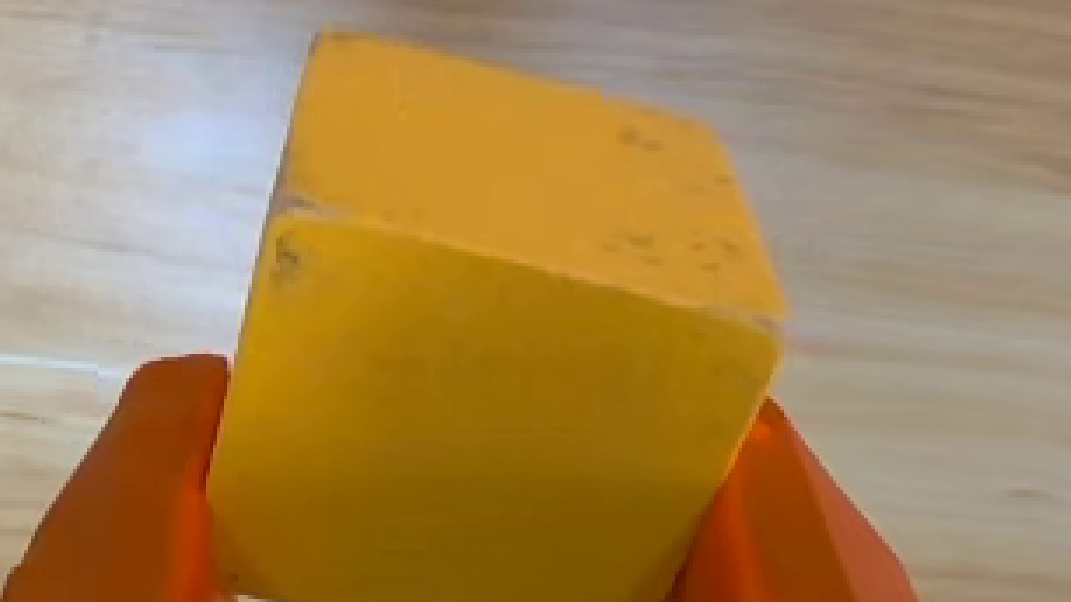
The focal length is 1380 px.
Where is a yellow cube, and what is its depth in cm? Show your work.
Location: (512, 334)
Edges: (248, 300), (752, 422)
Apparent size = sqrt((752 - 248)**2 + (422 - 300)**2) = 519 px
True size ~ 4.3 cm
Distance from the camera = focal length * true size / apparent size = 1380 * 4.3 / 519 = 11.4 cm
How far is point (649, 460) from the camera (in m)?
0.117
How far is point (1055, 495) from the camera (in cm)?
32.2
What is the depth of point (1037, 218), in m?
0.300
